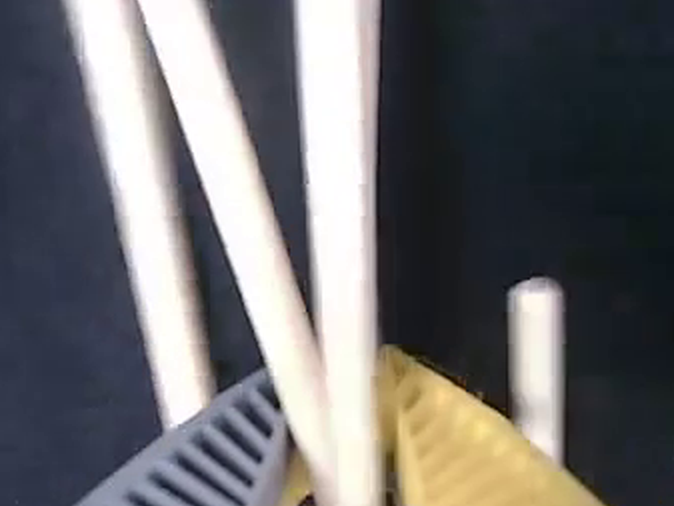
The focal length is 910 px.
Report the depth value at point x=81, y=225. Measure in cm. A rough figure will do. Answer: Approximately 12cm.
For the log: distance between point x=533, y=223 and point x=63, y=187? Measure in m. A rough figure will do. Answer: Approximately 0.06m.
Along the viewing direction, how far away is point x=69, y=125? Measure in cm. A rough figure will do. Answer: Approximately 11cm.
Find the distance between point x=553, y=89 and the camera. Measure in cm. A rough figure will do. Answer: Approximately 11cm.
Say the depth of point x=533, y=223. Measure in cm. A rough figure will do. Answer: Approximately 12cm.
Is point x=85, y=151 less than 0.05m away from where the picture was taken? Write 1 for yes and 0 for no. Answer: 0
